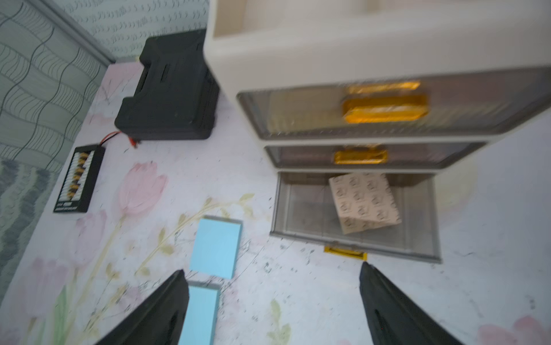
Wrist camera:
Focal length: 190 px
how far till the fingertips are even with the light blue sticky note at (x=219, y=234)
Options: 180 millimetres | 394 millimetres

180 millimetres

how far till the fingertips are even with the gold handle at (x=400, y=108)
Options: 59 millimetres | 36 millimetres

59 millimetres

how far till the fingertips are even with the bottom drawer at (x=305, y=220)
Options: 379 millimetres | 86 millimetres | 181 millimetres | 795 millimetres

181 millimetres

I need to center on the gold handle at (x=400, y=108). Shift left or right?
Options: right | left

right

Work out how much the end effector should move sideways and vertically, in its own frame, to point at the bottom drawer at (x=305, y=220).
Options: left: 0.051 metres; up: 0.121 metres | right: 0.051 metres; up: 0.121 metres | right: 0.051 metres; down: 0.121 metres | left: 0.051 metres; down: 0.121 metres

right: 0.051 metres; down: 0.121 metres

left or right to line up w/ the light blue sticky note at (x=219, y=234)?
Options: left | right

left

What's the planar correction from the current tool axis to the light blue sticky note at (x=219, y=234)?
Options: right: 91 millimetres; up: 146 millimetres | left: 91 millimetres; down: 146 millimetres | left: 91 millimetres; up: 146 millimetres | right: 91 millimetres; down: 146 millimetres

left: 91 millimetres; down: 146 millimetres

